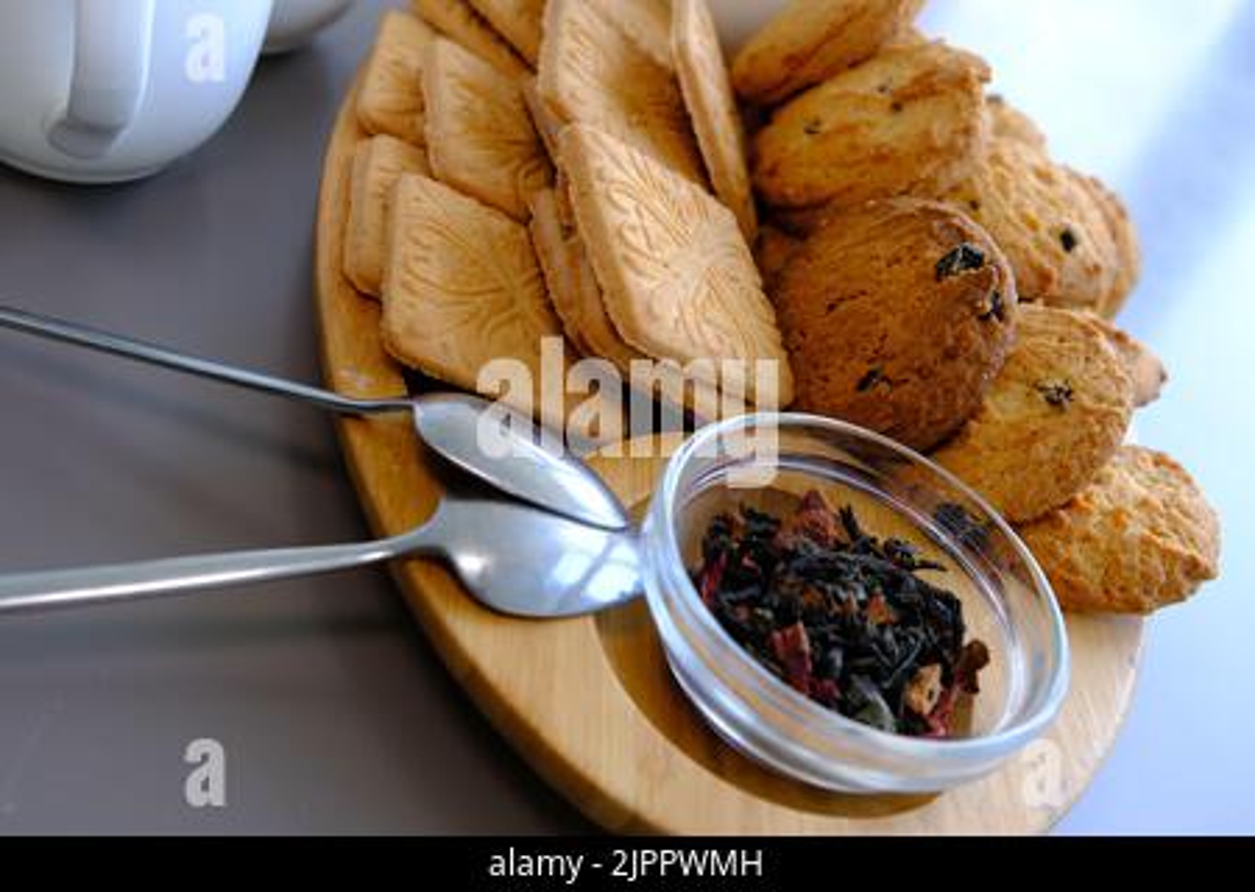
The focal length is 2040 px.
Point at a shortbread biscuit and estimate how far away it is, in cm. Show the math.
Position in the image: (673, 266)
Opposite edges: (567, 129), (779, 402)
Size in the image = sqrt((779 - 567)^2 + (402 - 129)^2) = 346 px
True size: about 7.3 cm
Depth = focal length * true size / size in the image = 2040 * 7.3 / 346 = 43.0 cm
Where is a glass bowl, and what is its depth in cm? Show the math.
Position in the image: (882, 511)
Opposite edges: (665, 478), (1044, 728)
Size in the image = sqrt((1044 - 665)^2 + (728 - 478)^2) = 454 px
True size: about 9.1 cm
Depth = focal length * true size / size in the image = 2040 * 9.1 / 454 = 40.9 cm
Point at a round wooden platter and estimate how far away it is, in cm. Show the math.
Position in the image: (620, 656)
Opposite edges: (341, 439), (1044, 829)
Size in the image = sqrt((1044 - 341)^2 + (829 - 439)^2) = 804 px
True size: about 15.1 cm
Depth = focal length * true size / size in the image = 2040 * 15.1 / 804 = 38.3 cm
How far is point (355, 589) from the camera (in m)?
0.40
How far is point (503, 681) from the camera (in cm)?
37.6
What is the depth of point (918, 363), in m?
0.43
